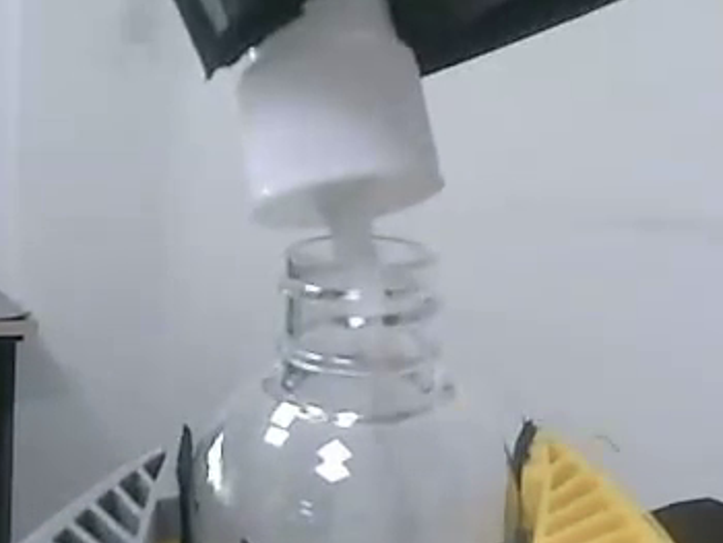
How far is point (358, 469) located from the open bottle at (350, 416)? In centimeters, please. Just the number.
0.7
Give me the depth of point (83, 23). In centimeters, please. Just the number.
165.0
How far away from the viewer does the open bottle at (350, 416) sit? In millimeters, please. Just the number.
114
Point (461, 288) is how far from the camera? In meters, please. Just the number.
0.983
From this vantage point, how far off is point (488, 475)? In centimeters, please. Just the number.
11.8
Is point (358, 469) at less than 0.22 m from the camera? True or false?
true
